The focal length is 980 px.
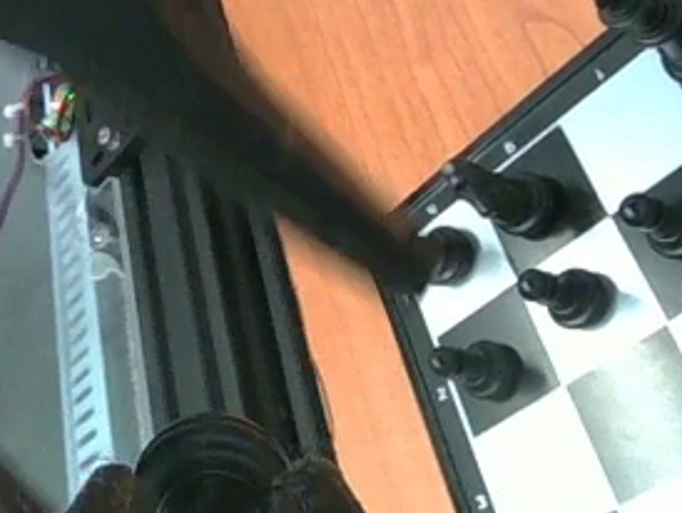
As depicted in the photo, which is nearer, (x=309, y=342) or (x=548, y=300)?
(x=548, y=300)

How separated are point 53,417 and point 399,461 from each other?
0.773 ft

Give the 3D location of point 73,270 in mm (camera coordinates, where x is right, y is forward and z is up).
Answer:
(-141, 501, -7)

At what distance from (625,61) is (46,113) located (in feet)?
1.239

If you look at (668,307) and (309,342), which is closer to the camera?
(668,307)

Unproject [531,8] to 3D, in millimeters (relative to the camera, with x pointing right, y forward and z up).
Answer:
(59, 311, 78)

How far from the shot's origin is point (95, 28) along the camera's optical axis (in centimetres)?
8.6

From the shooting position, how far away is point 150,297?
0.440 m

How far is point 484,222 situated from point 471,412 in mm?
53

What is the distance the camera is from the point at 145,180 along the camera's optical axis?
0.469 metres

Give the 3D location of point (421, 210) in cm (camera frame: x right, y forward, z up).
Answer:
(2.4, 30.6, 1.5)

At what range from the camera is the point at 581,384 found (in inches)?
10.12

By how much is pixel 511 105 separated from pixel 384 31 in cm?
7.2

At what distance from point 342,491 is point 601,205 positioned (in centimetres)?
19.0

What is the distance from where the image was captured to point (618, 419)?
0.815 ft

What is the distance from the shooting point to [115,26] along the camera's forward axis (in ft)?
0.285

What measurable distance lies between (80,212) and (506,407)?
11.91 inches

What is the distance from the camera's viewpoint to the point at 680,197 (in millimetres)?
242

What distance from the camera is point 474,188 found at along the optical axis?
259mm

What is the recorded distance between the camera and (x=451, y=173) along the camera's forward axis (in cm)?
25.9
